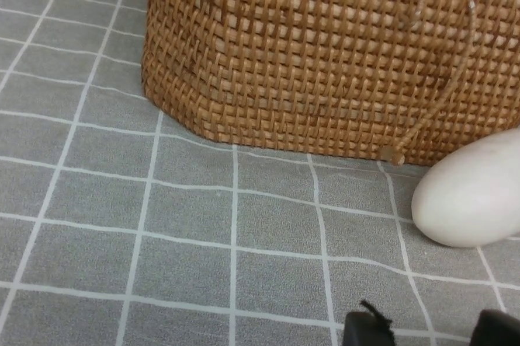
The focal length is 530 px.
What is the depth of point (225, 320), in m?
0.240
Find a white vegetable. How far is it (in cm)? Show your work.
Pixel: (501, 184)
Edge pixels: (475, 142), (515, 233)
Span in the image = √((515 − 475)² + (233 − 142)²) = 99 px
Real span ≈ 5.5 cm
Distance = focal length × real span ÷ span in the image = 530 × 5.5 ÷ 99 = 29.4 cm
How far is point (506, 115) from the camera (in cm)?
33.0
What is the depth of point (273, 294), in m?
0.256
